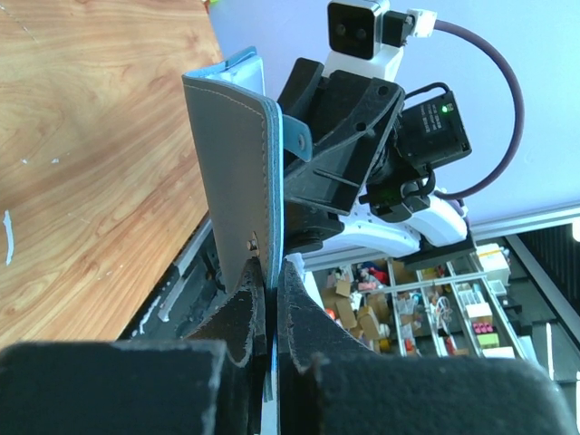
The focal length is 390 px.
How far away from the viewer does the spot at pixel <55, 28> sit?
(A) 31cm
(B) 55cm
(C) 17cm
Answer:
(A)
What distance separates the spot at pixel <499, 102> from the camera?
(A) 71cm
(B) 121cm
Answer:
(A)
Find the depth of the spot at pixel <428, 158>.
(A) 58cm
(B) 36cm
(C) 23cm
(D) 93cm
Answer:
(B)
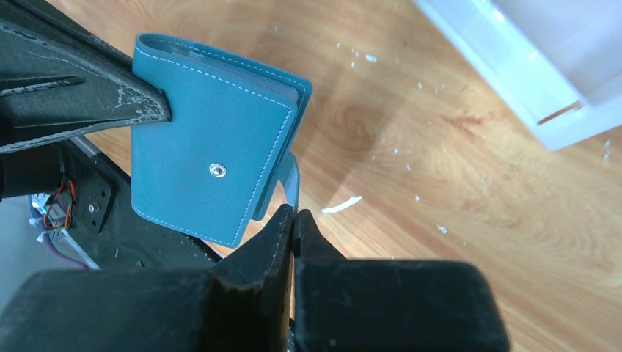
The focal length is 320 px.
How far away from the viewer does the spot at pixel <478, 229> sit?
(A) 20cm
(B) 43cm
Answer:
(A)
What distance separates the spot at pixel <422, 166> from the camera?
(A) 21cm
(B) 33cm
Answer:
(A)
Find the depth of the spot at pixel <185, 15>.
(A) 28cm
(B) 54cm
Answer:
(A)
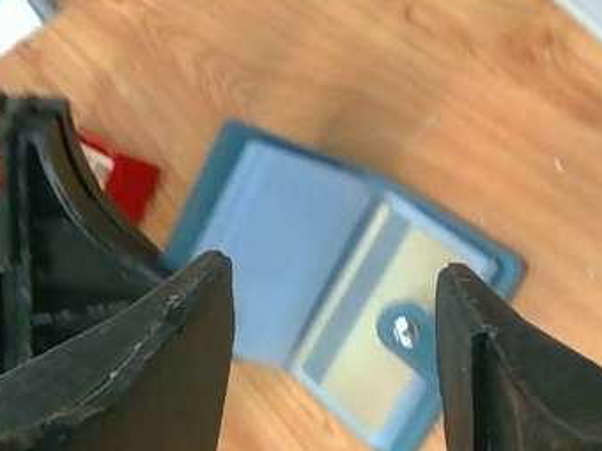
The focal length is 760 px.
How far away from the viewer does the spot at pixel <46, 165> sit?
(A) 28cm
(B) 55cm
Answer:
(A)
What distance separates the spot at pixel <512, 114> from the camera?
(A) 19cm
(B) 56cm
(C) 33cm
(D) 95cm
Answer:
(C)
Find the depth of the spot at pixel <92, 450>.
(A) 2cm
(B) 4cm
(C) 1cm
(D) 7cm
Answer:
(D)
